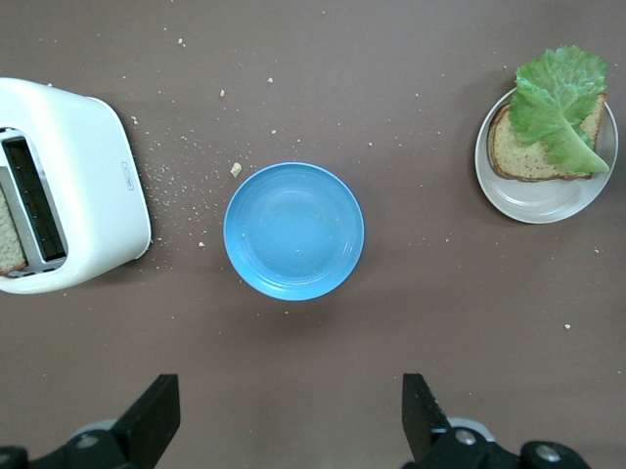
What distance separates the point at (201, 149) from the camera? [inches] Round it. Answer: The camera is 21in from the point at (201, 149).
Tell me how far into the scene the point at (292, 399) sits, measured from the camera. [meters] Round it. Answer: It's about 0.61m away.
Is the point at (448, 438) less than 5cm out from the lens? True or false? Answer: false
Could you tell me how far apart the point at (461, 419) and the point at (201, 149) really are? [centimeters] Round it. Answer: Close to 57cm.
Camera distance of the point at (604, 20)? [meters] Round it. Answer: It's roughly 0.51m from the lens.
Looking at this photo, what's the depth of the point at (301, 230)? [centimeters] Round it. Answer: The depth is 55cm.
